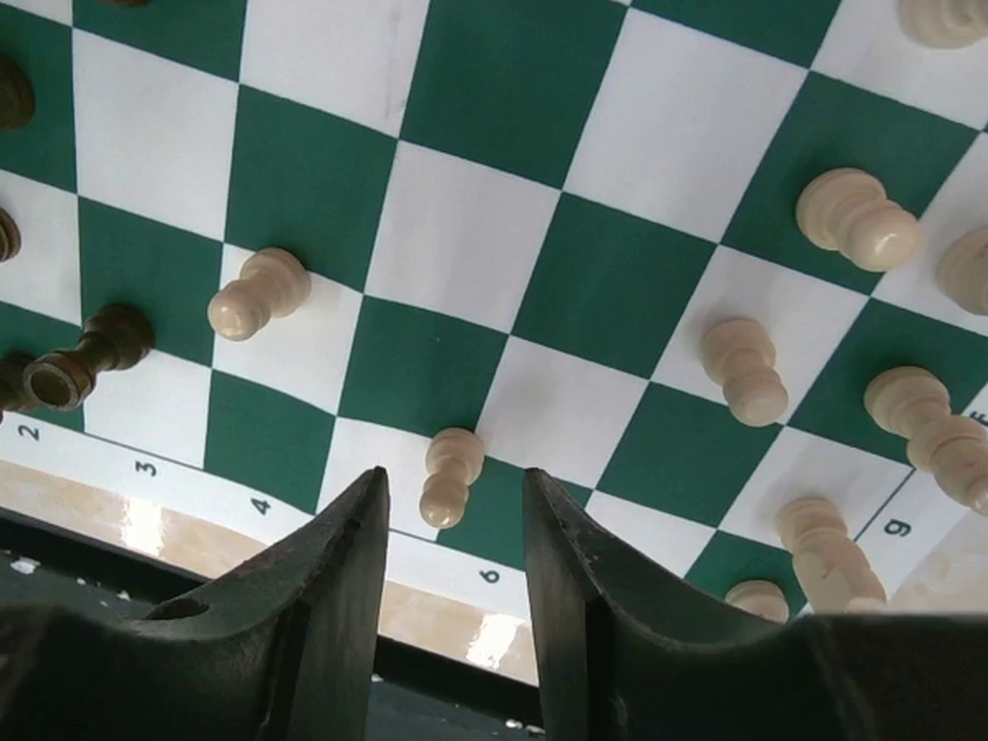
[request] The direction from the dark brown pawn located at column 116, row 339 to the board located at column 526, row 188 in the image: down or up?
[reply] Up.
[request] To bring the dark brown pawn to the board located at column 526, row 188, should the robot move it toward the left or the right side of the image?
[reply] Right.
